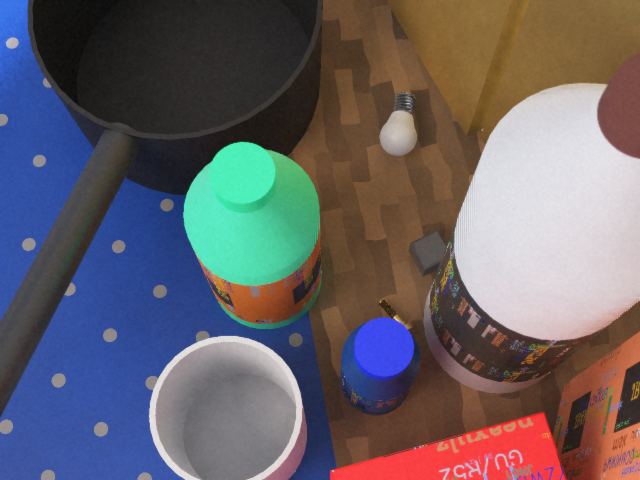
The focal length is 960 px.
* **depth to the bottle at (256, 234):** 460 mm
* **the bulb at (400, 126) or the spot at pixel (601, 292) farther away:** The bulb at (400, 126)
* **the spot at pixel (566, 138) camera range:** 328 mm
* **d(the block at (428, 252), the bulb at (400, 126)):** 83 mm
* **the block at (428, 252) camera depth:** 585 mm
